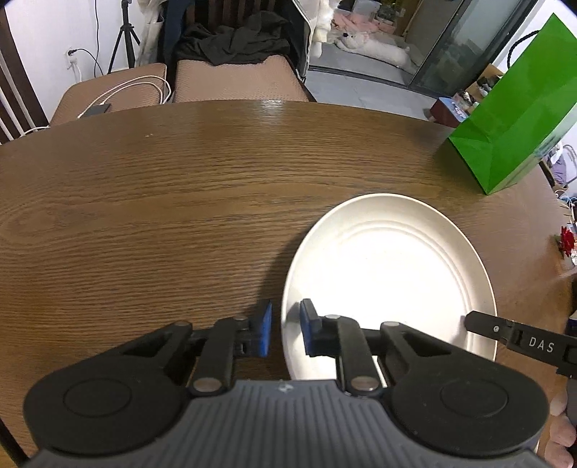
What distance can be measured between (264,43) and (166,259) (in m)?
0.848

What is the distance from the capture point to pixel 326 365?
15.8cm

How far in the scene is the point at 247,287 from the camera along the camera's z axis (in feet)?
0.595

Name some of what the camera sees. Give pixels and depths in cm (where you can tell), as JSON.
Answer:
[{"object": "cream plate", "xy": [389, 274], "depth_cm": 20.5}, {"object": "wooden table", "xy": [144, 215], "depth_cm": 18.4}, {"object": "green bag", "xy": [519, 122]}]

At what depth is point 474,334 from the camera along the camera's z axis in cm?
19.2

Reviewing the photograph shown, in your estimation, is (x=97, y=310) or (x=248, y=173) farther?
(x=248, y=173)

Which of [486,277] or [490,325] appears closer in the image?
[490,325]

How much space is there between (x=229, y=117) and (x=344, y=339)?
23.5 cm

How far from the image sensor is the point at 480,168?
0.975 feet

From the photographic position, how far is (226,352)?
0.073 m

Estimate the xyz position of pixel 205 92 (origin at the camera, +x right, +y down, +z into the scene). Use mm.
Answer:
(-217, -393, 616)

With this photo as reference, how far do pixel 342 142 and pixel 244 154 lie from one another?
10.5 cm

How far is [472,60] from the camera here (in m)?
1.617

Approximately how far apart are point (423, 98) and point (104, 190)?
2.500 meters

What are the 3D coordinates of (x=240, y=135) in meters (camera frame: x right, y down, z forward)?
(-0.043, -0.098, 0.236)

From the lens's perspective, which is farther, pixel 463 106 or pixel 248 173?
pixel 463 106

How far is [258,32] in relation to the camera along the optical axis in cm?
68.8

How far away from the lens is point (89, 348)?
0.136 meters
